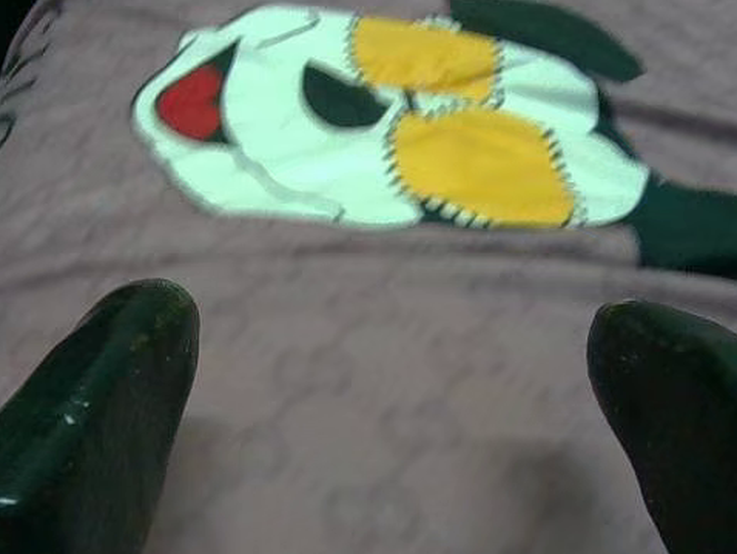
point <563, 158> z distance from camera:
243 millimeters
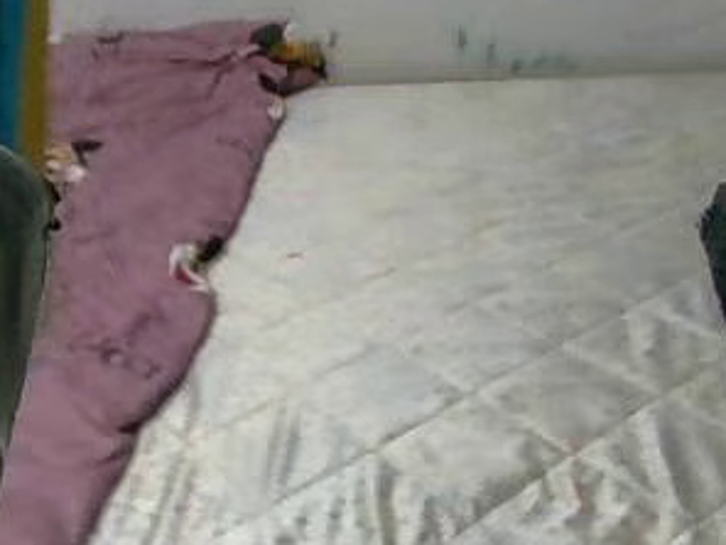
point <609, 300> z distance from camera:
895 millimeters
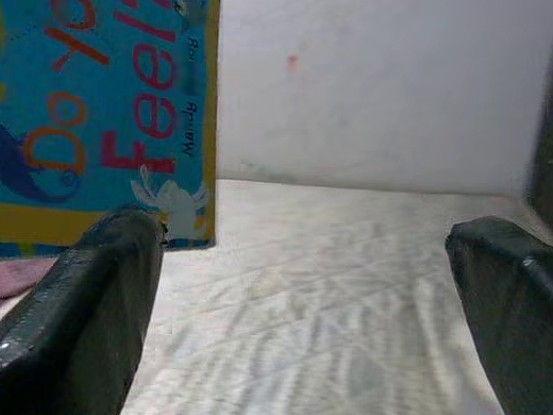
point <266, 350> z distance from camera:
719 millimeters
